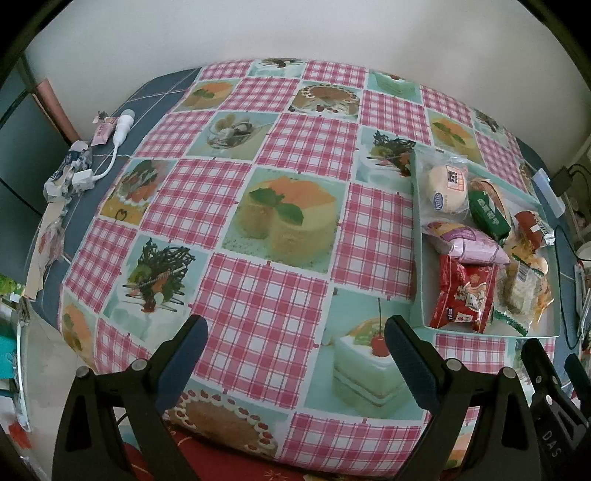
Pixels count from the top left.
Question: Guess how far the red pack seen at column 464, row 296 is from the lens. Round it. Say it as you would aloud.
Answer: sixteen centimetres

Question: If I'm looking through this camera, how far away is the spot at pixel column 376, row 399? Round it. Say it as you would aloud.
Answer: sixteen centimetres

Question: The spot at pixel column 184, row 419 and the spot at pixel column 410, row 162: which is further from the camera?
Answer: the spot at pixel column 410, row 162

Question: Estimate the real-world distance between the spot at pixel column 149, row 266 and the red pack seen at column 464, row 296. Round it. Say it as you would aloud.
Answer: thirty-two centimetres

